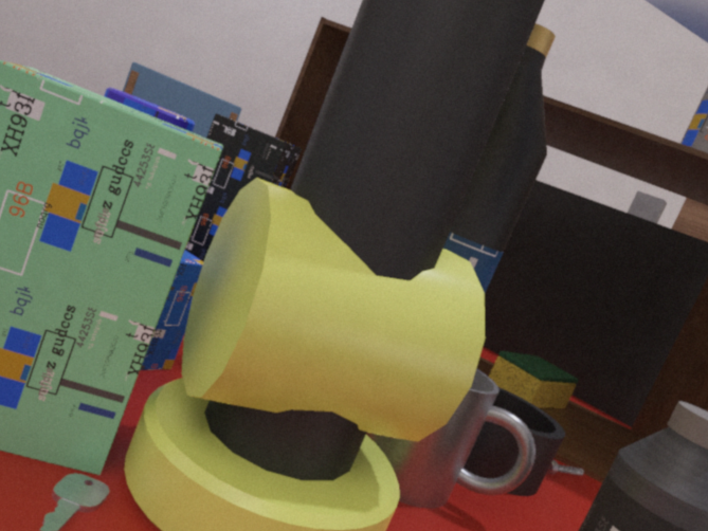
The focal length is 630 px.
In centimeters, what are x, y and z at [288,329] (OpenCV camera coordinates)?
(-2.5, 2.5, 24.5)

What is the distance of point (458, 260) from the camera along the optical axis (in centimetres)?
30.7

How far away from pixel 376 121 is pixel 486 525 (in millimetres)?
265

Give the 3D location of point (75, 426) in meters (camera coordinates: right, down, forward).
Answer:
(-0.122, 0.071, 0.279)

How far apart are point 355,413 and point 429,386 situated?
3.5cm

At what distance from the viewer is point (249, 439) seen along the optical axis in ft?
0.913

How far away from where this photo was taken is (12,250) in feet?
0.848

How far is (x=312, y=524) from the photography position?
10.12 inches

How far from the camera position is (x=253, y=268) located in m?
0.250

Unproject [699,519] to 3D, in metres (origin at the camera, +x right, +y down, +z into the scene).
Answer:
(0.163, 0.120, 0.296)

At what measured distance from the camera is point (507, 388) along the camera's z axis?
0.693m

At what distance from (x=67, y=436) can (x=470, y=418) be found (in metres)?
0.216

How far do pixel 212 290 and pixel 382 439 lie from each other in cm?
14.9

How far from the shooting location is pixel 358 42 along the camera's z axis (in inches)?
10.69

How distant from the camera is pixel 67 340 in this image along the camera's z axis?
0.886 feet

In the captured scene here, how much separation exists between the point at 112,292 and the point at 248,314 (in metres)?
0.069

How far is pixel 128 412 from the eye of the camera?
35.1 centimetres
